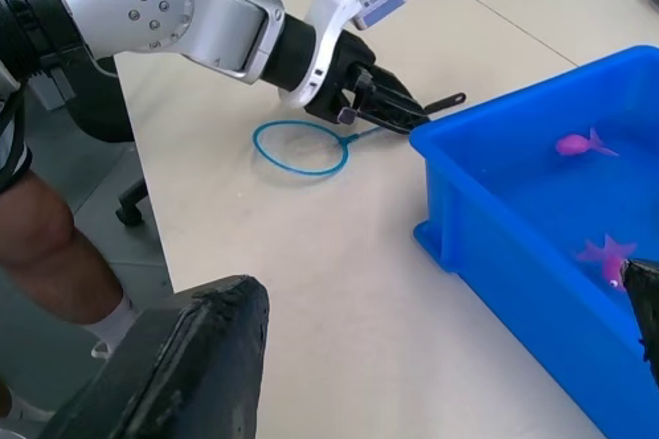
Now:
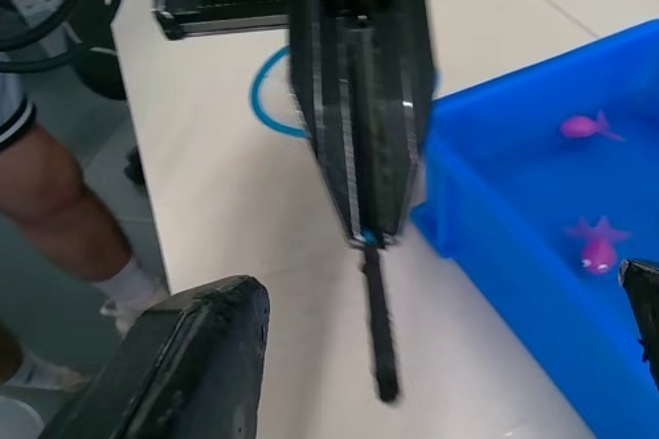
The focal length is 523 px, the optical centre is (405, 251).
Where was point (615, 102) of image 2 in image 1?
[604, 122]
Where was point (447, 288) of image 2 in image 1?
[452, 301]
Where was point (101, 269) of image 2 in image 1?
[93, 309]
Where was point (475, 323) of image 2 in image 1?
[481, 333]
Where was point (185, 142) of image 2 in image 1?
[189, 170]
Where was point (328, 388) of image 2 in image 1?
[339, 400]
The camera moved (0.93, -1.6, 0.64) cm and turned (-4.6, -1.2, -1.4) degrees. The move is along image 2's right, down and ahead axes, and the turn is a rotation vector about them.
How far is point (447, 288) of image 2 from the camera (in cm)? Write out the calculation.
Same point in image 1: (452, 301)
Lens distortion: small
Without the rotation = (452, 301) rotated by (4.6, 1.2, 1.4) degrees = (462, 260)
Shift in y = 260 - 288 = -28 px
Pixels from centre = 260 - 251 = 9 px
Depth = (focal length · move down - pixels from centre · move ahead) / shift = (523 · (-1.6) - 9 · 0.64) / (-28) = (-836.8 - 5.76) / (-28) = -842.56 / (-28) = 30.1 cm
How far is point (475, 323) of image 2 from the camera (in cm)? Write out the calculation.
Same point in image 1: (481, 333)
Lens distortion: small
Without the rotation = (481, 333) rotated by (4.6, 1.2, 1.4) degrees = (490, 293)
Shift in y = 293 - 323 = -30 px
Pixels from centre = 293 - 251 = 42 px
Depth = (focal length · move down - pixels from centre · move ahead) / shift = (523 · (-1.6) - 42 · 0.64) / (-30) = (-836.8 - 26.88) / (-30) = -863.68 / (-30) = 28.8 cm
